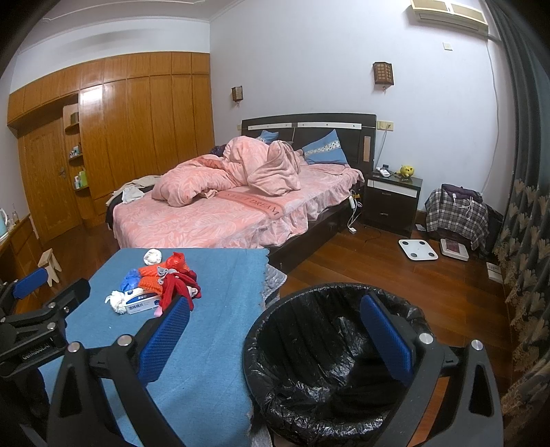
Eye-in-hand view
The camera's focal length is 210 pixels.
I'd like the distance from the camera to the spot at pixel (380, 397).
Answer: Roughly 0.9 ft.
What depth does the camera see the spot at pixel (375, 94) at?
Answer: Roughly 5.1 ft.
For this image, determine the depth of the spot at pixel (221, 120).
Answer: Roughly 10.5 ft.
Work out how far the spot at pixel (380, 397) is from the spot at pixel (278, 103).
Answer: Roughly 9.5 ft.
